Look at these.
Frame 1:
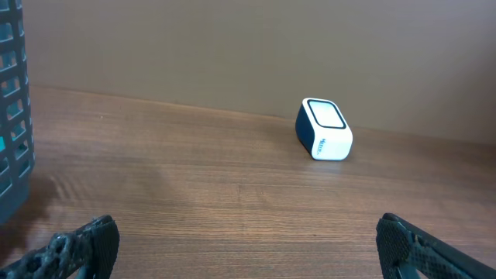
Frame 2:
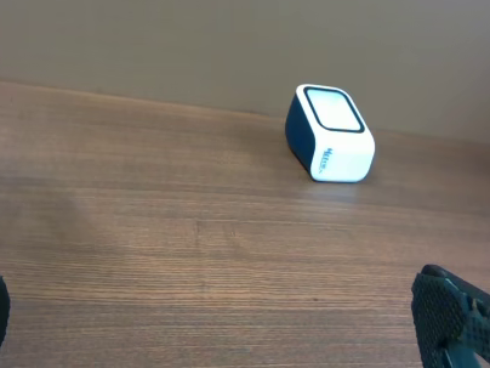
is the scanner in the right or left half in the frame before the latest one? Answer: right
